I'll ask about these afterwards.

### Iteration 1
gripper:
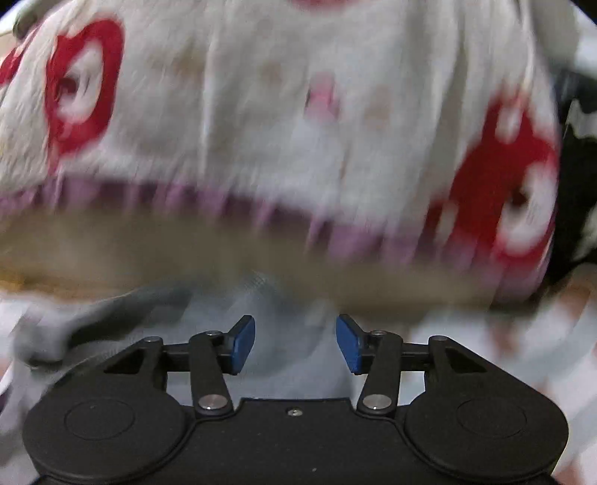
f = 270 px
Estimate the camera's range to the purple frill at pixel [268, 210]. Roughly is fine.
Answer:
12 inches
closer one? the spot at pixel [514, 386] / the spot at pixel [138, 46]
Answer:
the spot at pixel [514, 386]

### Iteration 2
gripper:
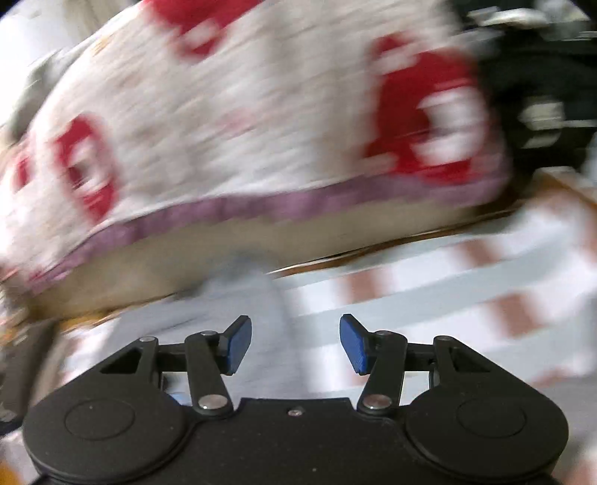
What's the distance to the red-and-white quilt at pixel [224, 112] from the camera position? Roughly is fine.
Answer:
13 inches
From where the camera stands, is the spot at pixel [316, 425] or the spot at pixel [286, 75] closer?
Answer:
the spot at pixel [316, 425]
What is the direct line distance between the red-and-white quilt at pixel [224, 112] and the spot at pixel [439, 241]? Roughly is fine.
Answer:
15 inches

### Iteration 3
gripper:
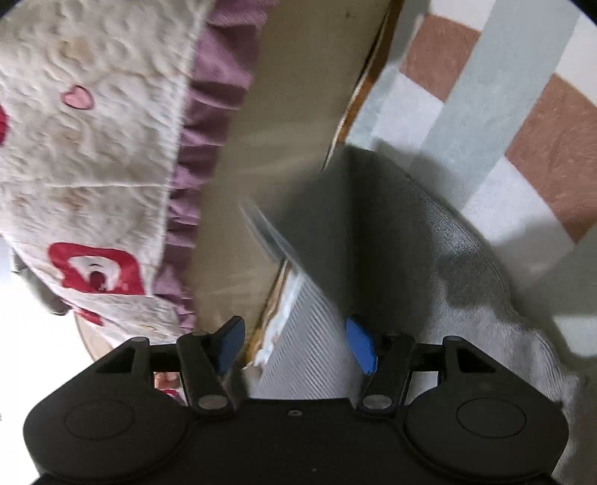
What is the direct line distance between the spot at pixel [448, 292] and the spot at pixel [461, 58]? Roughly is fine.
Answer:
7 inches

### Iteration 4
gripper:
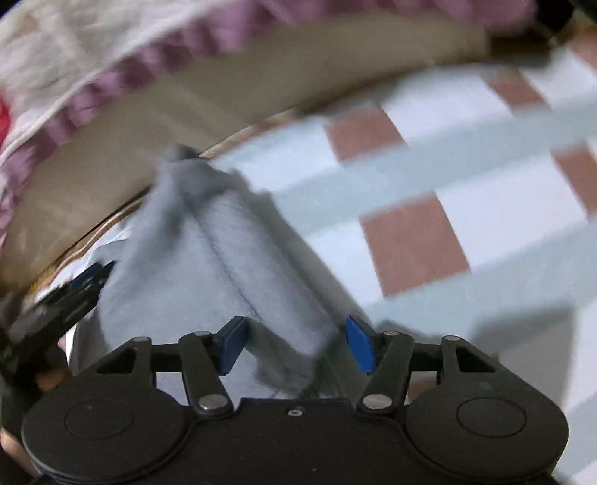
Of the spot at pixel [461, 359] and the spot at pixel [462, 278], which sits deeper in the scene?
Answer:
the spot at pixel [462, 278]
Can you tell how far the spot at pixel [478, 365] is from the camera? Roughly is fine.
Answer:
3 inches
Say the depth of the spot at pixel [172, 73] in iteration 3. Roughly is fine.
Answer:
7 inches
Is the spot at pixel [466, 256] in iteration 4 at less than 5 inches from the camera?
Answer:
no
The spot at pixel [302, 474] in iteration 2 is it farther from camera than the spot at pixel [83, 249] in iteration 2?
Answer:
no
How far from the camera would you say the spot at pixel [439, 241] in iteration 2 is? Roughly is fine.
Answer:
16 inches
